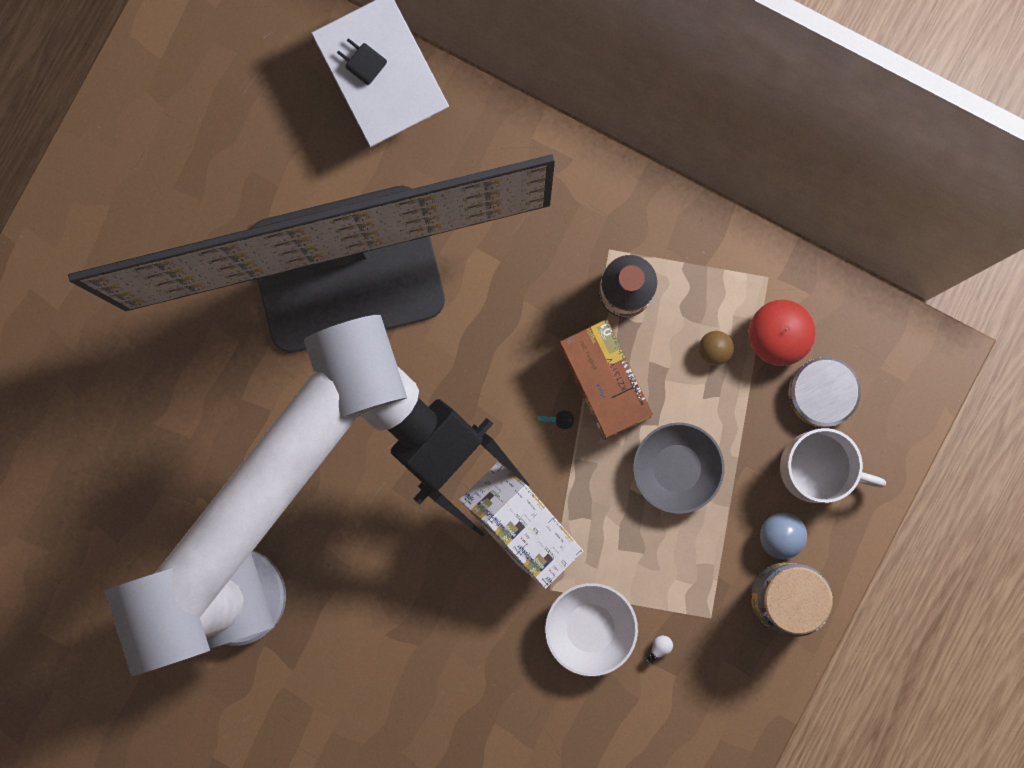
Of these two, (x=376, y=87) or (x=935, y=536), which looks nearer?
(x=376, y=87)

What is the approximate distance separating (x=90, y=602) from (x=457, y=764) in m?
0.492

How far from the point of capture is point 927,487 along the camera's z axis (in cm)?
352.1

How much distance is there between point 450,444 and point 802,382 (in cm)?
46.4

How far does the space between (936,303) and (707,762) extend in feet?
3.910

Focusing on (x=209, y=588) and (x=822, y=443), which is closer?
(x=209, y=588)

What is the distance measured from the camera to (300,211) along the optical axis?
265.1cm

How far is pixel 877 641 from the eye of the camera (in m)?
3.505

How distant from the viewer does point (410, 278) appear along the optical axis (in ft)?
8.679

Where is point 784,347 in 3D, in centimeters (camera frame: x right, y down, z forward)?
(32.8, -4.4, 257.8)

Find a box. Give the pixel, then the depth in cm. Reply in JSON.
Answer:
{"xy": [605, 379], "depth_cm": 257.2}

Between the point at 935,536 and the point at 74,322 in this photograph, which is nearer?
the point at 74,322

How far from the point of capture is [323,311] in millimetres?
2643

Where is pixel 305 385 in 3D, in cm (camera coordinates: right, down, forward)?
(-22.7, 0.2, 235.3)

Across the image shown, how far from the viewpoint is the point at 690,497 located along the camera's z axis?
2.626 metres

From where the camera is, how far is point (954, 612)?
3508mm

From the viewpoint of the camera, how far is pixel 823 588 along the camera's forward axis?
250.5 centimetres

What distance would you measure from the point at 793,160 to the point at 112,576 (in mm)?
1134
